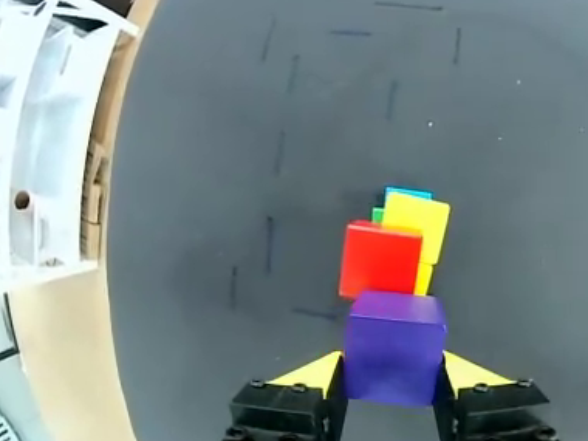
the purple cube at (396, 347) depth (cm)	9.0
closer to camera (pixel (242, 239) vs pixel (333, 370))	pixel (333, 370)
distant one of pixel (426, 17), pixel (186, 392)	pixel (186, 392)
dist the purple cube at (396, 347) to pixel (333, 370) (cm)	2.1
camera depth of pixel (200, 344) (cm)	30.0
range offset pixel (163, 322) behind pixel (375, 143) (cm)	8.0
